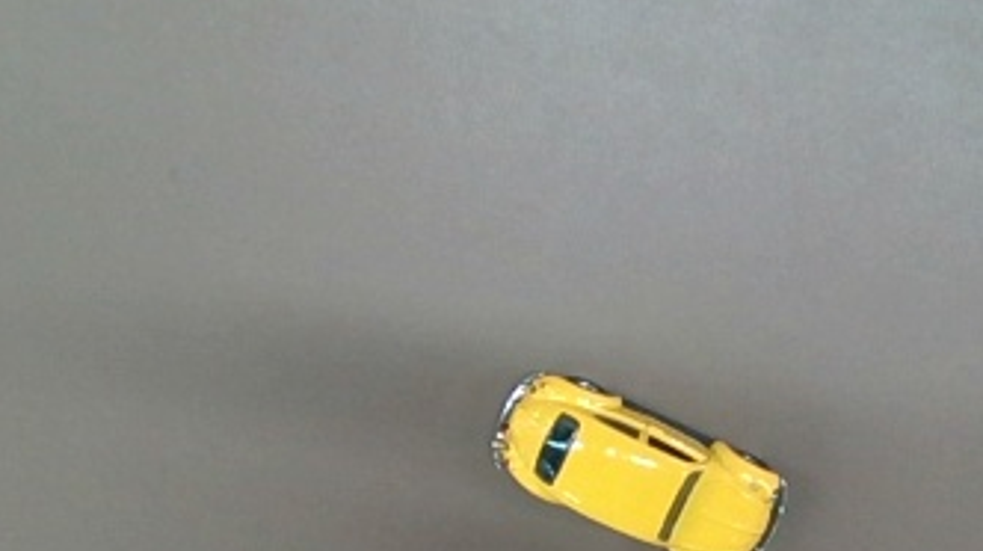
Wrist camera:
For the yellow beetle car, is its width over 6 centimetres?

no

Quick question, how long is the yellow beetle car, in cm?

around 10.7 centimetres

